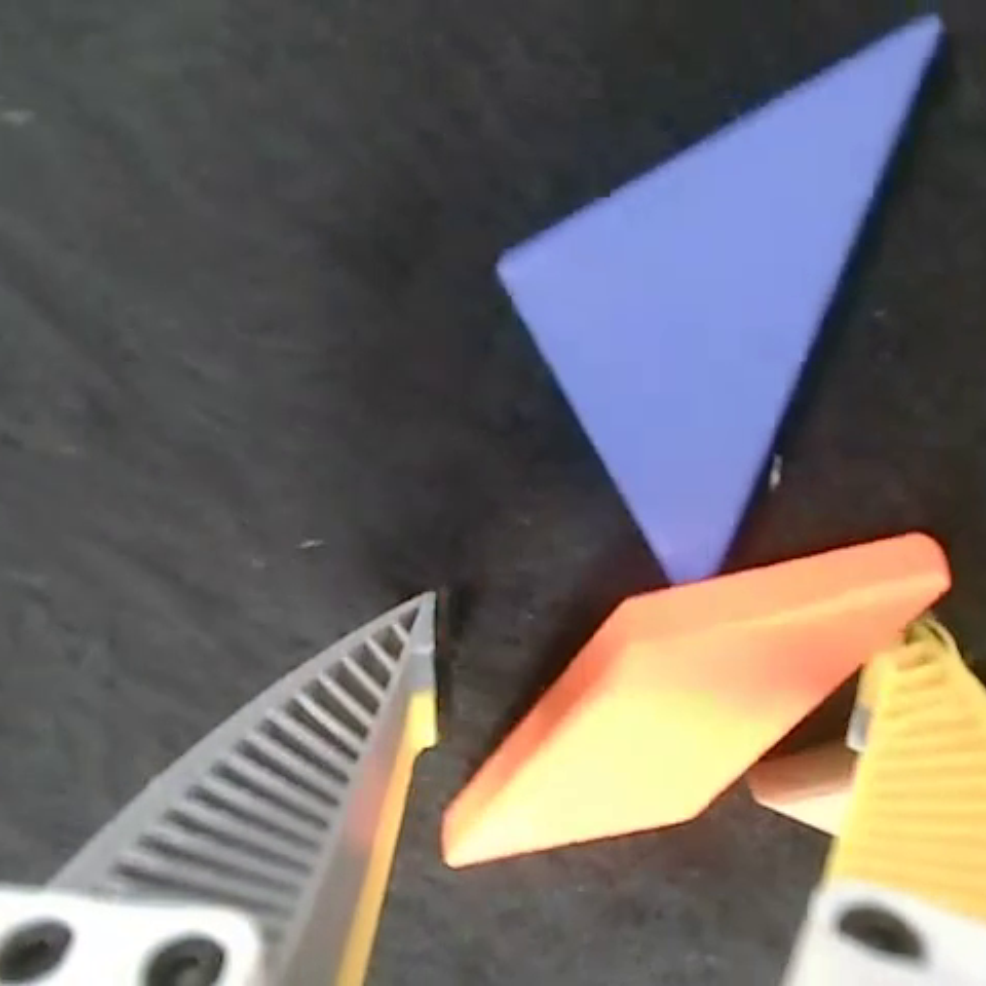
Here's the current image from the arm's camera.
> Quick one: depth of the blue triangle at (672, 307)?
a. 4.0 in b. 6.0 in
a.
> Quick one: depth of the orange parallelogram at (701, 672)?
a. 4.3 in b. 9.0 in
a.
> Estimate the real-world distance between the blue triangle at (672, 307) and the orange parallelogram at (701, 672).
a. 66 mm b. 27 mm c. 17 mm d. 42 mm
d.
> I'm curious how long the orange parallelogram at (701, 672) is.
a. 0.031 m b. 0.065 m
b.
